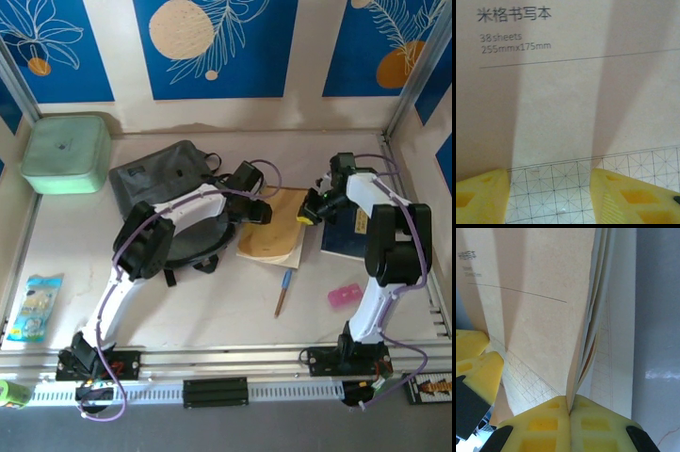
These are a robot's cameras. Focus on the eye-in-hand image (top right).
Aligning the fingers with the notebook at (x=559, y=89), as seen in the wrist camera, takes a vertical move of 4 cm up.
